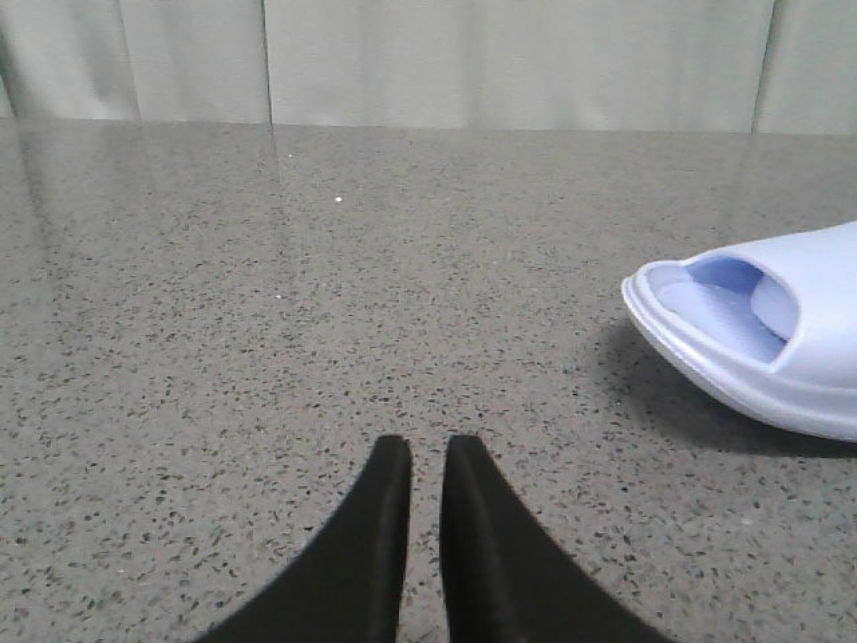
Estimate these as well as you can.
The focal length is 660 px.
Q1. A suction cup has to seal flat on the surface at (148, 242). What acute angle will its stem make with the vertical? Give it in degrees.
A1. 0°

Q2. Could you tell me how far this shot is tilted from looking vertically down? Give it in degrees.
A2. 59°

